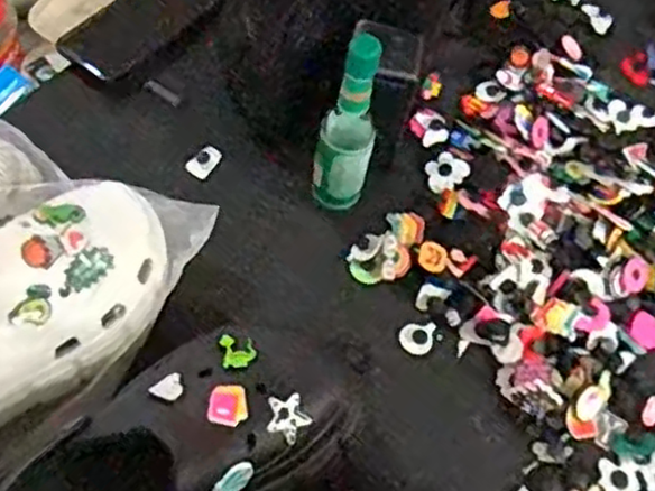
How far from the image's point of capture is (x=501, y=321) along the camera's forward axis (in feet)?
1.942

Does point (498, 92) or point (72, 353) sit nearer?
point (72, 353)

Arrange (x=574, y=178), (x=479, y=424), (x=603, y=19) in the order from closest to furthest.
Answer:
(x=479, y=424) → (x=574, y=178) → (x=603, y=19)

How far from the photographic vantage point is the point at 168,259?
21.54 inches

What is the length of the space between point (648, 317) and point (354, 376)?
22.5 cm

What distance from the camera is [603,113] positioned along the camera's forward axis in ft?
2.256

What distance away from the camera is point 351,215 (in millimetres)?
629

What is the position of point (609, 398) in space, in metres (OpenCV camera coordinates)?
(0.197, 0.106, 0.579)

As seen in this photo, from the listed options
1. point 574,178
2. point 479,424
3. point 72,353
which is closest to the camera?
point 72,353

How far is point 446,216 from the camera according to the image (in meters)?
0.631

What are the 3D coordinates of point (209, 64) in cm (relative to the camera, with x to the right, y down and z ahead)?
(-10.8, -16.5, 68.0)

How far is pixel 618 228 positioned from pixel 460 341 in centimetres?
15.7

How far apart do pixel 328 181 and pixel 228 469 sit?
0.230 metres

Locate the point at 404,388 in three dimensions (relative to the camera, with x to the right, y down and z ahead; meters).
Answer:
(0.053, 0.101, 0.572)

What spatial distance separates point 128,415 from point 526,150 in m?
0.389

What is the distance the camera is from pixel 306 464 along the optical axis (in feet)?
1.595

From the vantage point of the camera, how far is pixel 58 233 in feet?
1.651

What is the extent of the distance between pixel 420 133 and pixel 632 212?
0.177 metres

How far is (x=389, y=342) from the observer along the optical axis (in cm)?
58.7

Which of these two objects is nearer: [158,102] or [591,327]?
[591,327]

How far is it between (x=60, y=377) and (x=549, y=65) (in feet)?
1.601

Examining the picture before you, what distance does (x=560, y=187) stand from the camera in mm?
642
